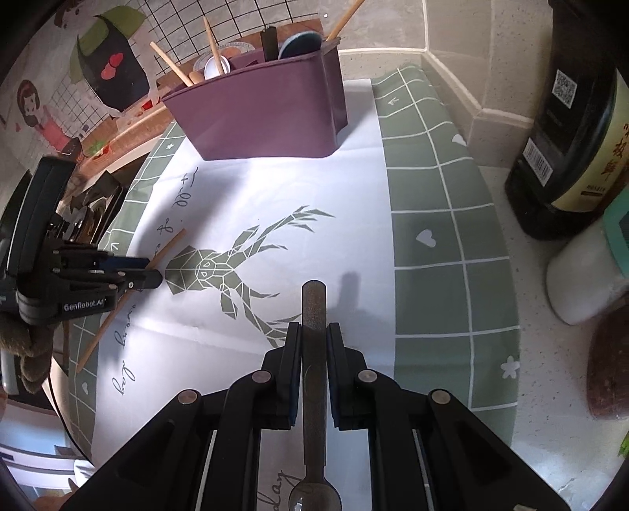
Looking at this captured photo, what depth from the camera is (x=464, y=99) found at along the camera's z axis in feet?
0.50

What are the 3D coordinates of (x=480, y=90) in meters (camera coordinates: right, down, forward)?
(0.145, -0.152, 0.129)

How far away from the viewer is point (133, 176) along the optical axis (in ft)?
1.05

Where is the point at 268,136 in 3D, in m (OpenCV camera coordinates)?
(-0.044, -0.127, 0.209)

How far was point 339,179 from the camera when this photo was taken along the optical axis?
0.662ft

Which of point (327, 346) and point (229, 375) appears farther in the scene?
point (229, 375)

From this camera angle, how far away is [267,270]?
0.589 feet

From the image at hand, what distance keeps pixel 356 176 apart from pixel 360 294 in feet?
0.35

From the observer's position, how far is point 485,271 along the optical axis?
13.0cm

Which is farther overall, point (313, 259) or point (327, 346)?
point (313, 259)

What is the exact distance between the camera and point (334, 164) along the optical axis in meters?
0.21

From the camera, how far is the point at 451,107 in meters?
0.18

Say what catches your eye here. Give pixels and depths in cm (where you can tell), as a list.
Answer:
- purple utensil holder [263, 114]: 18.4 cm
- metal spoon [313, 354]: 10.5 cm
- white jar [586, 275]
- dark sauce bottle [582, 130]

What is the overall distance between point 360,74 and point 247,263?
12.69 inches

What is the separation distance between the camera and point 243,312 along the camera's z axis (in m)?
0.17

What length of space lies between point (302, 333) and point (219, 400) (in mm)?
51

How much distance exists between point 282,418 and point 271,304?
0.348ft

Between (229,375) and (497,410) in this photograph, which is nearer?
(497,410)
